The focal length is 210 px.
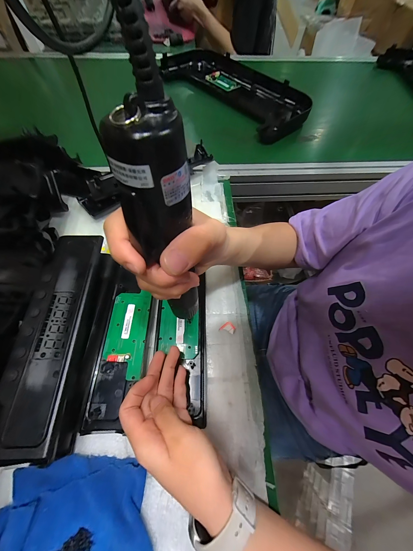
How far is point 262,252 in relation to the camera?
28.4cm

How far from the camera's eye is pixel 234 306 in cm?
32.3

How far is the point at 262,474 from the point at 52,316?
0.986ft

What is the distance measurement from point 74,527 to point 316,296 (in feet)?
1.232

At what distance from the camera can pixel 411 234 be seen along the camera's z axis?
192mm

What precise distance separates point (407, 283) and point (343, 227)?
10.1cm

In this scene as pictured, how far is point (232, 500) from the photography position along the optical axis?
17.0 centimetres

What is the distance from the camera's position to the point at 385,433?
0.635 ft

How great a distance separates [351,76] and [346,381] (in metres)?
1.020

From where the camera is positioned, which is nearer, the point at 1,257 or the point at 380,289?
the point at 380,289

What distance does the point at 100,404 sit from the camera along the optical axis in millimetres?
252

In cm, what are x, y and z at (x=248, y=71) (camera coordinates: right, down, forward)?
(13.0, -63.1, 63.5)

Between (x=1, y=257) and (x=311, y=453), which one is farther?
(x=311, y=453)

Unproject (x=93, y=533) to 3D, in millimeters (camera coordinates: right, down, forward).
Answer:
(-112, 254, 202)

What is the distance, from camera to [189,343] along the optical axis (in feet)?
0.925

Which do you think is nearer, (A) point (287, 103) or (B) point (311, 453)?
(B) point (311, 453)

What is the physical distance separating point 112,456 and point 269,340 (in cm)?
33.6

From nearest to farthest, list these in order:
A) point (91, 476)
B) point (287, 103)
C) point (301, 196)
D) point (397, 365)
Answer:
point (397, 365) → point (91, 476) → point (301, 196) → point (287, 103)

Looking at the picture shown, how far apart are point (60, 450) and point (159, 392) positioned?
119 millimetres

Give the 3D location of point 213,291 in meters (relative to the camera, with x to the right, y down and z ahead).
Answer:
(0.011, 0.025, 0.331)

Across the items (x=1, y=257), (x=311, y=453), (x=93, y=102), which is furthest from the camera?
(x=93, y=102)

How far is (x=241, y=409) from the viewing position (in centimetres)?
26.1

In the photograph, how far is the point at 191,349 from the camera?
0.278 metres
